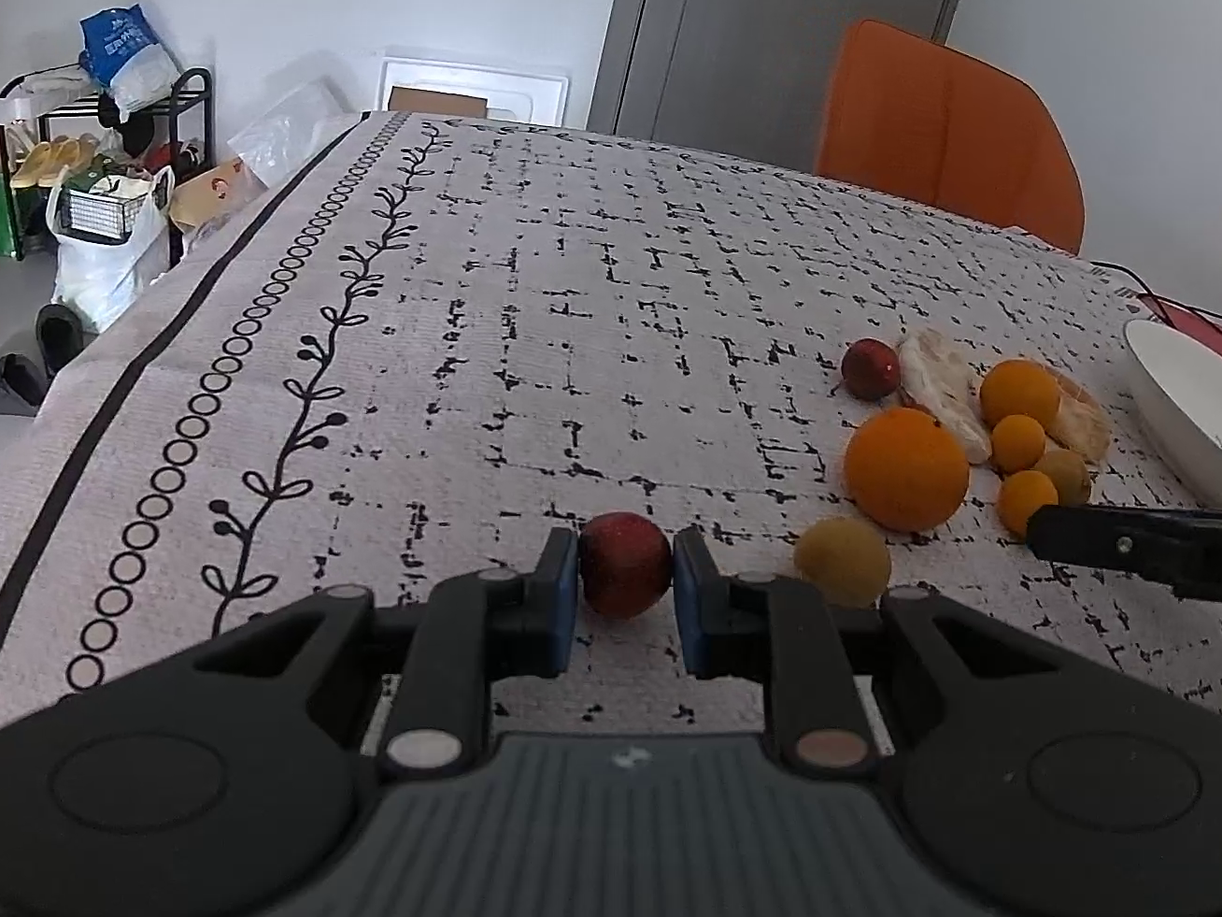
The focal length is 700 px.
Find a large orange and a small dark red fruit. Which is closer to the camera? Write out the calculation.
Large orange: pixel (907, 468), depth ≈ 20.5 cm
Small dark red fruit: pixel (624, 566), depth ≈ 14.3 cm
Compare the depths: 14.3 < 20.5
Closer to the camera: small dark red fruit
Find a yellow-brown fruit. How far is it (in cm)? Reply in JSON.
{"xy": [842, 559], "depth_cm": 17.8}
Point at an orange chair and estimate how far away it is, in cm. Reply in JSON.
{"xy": [944, 132], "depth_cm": 83.6}
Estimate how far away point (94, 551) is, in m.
0.137
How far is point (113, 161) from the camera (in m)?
1.253
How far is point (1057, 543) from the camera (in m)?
0.190
